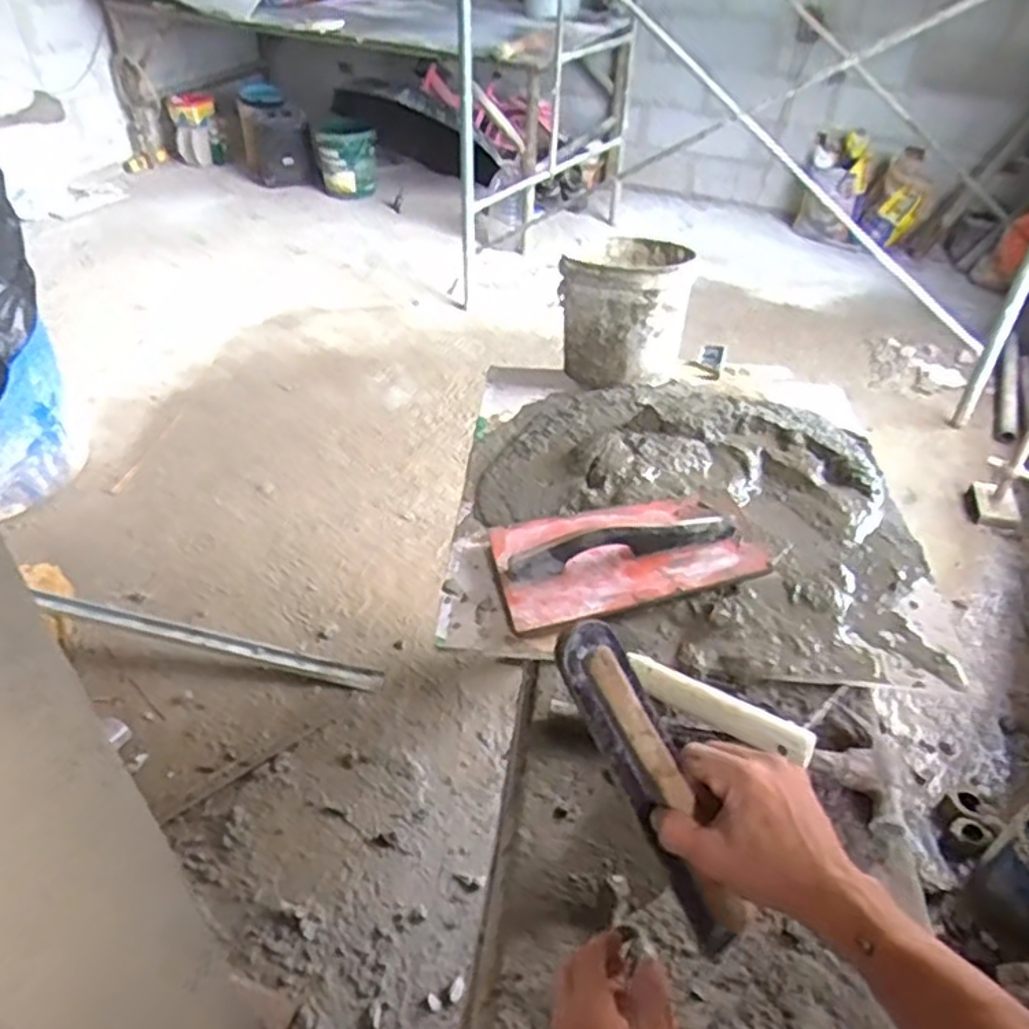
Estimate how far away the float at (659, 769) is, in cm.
49.4
